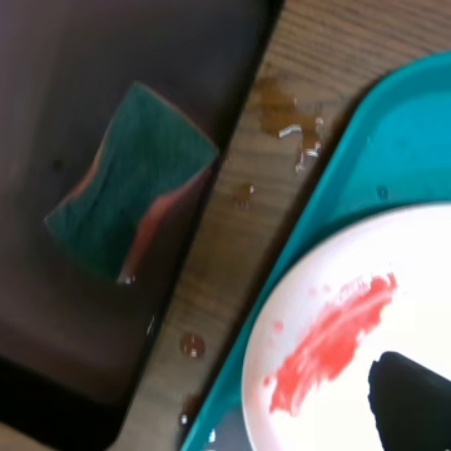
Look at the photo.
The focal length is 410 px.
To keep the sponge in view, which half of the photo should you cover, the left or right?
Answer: Right.
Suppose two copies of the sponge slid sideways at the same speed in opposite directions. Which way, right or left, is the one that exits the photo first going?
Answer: Left.
